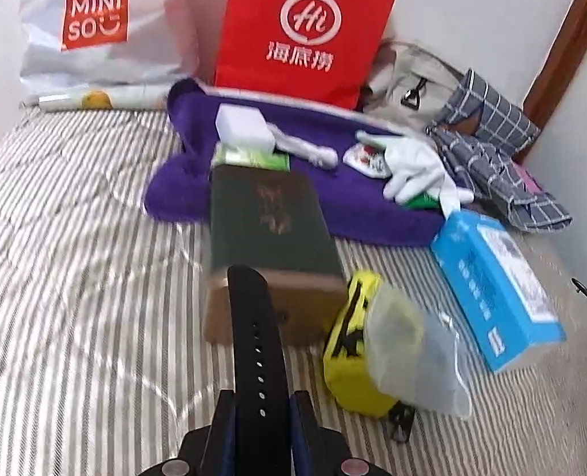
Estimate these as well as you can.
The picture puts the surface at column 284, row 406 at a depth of 10.9 centimetres.
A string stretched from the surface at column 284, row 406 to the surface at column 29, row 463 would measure 15.6 centimetres.
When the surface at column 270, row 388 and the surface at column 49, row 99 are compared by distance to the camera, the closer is the surface at column 270, row 388.
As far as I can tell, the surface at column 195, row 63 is 46.7 centimetres from the camera.
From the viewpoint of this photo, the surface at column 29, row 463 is 12.2 centimetres away.
